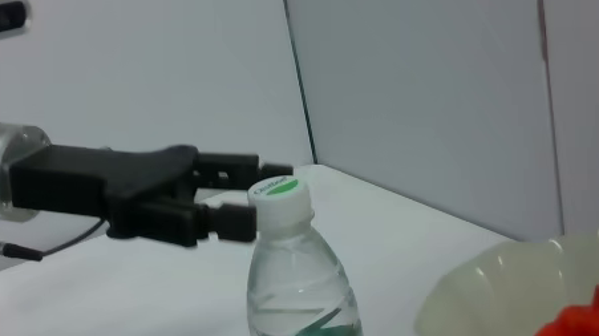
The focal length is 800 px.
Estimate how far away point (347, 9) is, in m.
0.838
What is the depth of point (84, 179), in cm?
43.3
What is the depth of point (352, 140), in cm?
90.9
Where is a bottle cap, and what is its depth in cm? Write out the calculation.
Position in the image: (280, 199)
Edges: (257, 210), (310, 192)
Span in pixels = sqrt((310 - 257)^2 + (210 - 192)^2) = 56 px
True span: about 2.9 cm
Depth = focal length * true span / span in pixels = 800 * 2.9 / 56 = 41.4 cm
